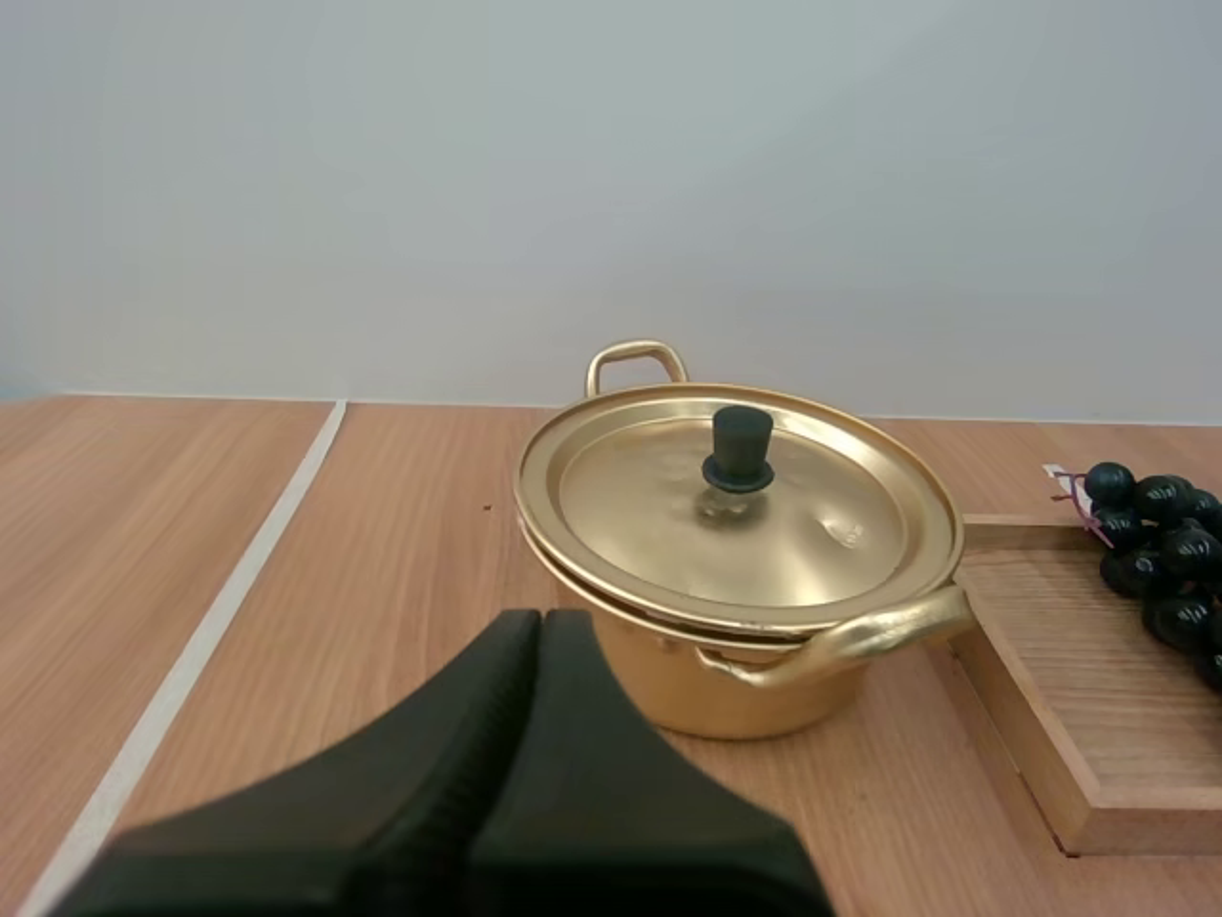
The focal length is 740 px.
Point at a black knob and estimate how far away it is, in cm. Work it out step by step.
Location: (736, 469)
Edges: (737, 405), (737, 491)
Size in pixels = 491 - 405 = 86 px
True size ≈ 3.2 cm
Depth = focal length × true size / size in pixels = 740 × 3.2 / 86 = 27.5 cm
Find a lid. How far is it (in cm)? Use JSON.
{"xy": [795, 520], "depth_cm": 26.8}
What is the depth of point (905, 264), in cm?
45.1
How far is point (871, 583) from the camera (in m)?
0.246
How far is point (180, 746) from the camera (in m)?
0.261
